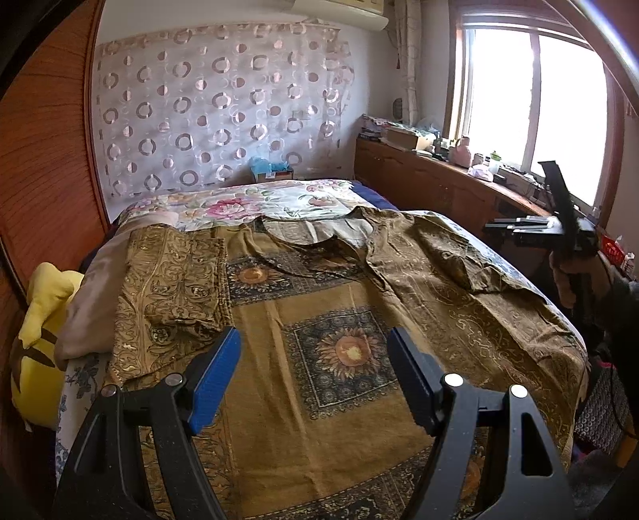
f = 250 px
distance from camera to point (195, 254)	30.6 cm.
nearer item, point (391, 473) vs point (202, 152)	Point (391, 473).
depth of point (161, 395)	6.0 cm.
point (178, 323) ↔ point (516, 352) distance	35.4 cm.
